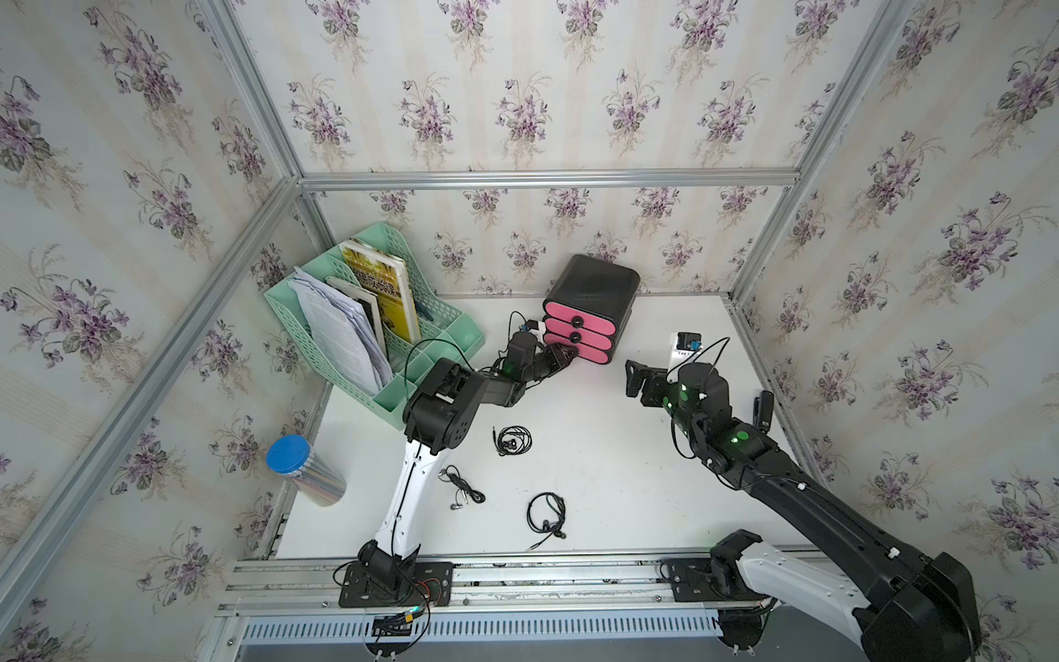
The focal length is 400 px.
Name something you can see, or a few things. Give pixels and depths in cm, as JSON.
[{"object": "pink top drawer", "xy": [606, 325], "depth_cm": 94.5}, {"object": "black drawer cabinet shell", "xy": [605, 291], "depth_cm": 101.6}, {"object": "black earphones", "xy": [450, 473], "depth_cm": 87.9}, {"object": "dark thin book", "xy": [369, 300], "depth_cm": 92.9}, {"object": "yellow book", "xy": [386, 276], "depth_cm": 94.0}, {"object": "aluminium mounting rail", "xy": [292, 583], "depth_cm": 76.1}]
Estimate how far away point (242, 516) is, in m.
0.803
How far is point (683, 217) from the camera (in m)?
1.083
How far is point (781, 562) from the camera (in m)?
0.586
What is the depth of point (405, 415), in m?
0.632
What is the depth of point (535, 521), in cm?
82.2
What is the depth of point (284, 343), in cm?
94.6
